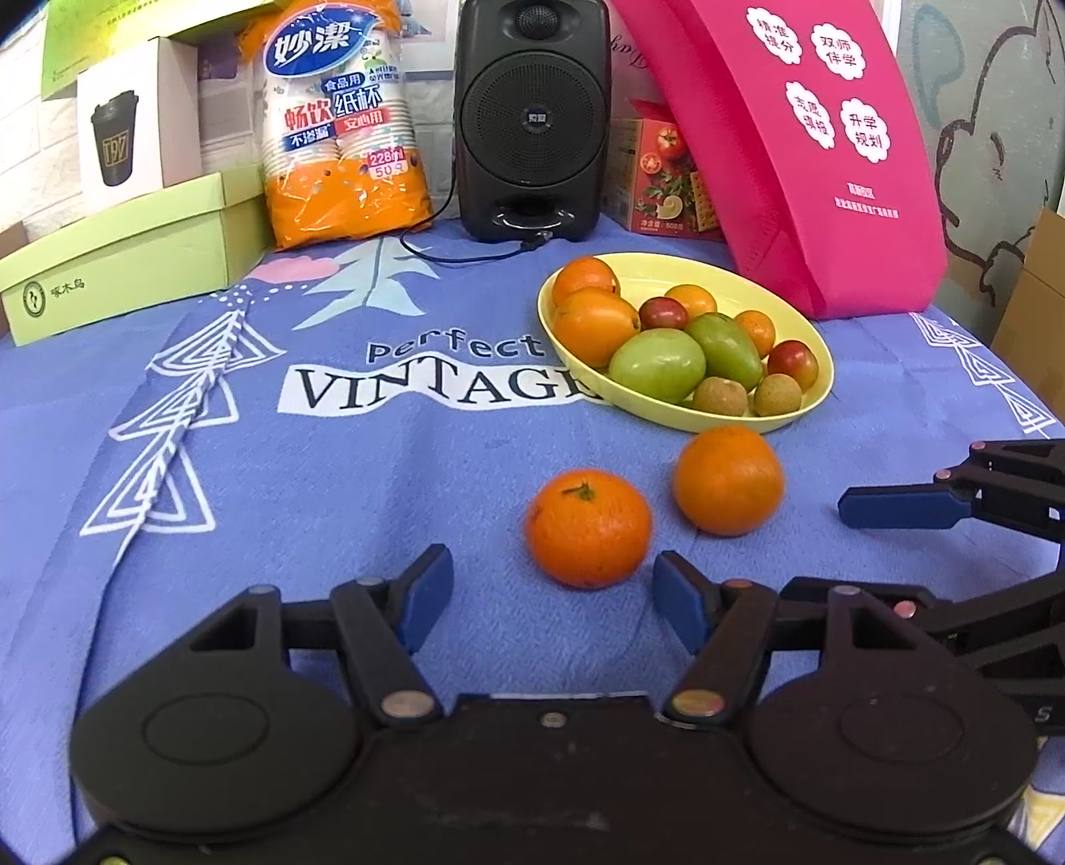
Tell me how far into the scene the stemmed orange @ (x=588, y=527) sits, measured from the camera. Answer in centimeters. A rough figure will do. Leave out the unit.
15

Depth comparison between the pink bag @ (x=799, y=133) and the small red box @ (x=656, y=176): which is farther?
small red box

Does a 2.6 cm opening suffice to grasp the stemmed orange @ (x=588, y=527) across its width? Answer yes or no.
no

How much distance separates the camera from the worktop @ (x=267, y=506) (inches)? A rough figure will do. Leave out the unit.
7

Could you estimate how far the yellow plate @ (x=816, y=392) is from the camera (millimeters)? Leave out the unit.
247

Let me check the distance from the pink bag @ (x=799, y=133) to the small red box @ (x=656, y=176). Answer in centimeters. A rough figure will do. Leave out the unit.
14

